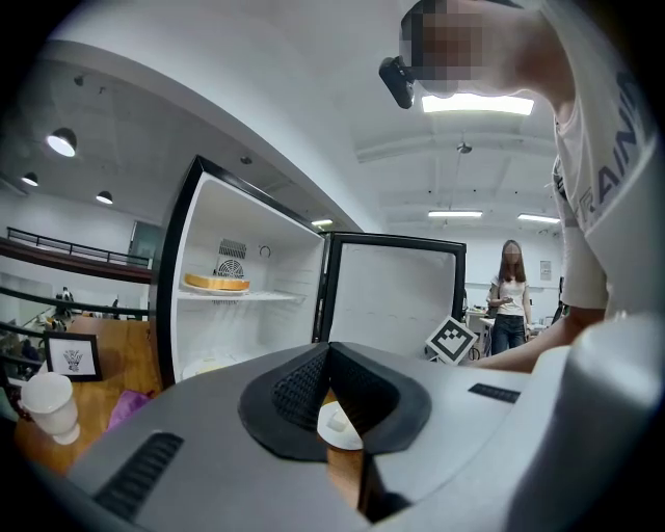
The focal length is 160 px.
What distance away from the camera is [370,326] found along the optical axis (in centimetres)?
42.9

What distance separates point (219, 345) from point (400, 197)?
4.398 meters

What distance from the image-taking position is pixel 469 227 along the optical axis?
3572 millimetres

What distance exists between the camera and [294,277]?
529mm

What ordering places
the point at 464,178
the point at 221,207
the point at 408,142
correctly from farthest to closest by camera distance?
the point at 464,178
the point at 408,142
the point at 221,207

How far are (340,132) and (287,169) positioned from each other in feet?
4.761

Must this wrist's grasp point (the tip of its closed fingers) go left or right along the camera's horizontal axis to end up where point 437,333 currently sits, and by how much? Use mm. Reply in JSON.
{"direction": "right", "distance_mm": 173}

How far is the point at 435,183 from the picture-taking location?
2847 millimetres

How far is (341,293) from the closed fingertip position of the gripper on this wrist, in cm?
35.1

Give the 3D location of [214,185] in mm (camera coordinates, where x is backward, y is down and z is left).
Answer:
(-211, -137, 195)

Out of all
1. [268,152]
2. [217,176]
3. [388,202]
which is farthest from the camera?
[388,202]

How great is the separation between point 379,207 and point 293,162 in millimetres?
3198

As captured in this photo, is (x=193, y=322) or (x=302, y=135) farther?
(x=302, y=135)

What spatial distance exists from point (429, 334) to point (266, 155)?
174.7cm

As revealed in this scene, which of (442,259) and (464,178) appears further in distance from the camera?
(464,178)

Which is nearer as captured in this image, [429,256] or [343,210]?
[429,256]

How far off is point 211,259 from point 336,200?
6.573 ft

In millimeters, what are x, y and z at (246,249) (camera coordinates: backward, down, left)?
(-482, -56, 278)

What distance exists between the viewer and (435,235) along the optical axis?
13.303 feet

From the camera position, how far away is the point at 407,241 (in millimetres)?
426

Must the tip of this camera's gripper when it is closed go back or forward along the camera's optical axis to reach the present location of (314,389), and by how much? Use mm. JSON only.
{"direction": "back", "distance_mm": 28}

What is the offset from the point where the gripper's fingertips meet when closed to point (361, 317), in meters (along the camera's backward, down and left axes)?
(-0.330, 0.095, -0.080)

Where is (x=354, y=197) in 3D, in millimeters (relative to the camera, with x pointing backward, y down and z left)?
(-2684, -1248, -437)

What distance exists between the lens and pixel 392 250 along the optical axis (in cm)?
43.8

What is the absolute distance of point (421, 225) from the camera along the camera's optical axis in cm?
427.0

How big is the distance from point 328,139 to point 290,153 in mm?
958

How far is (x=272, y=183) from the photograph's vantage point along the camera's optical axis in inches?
118.13
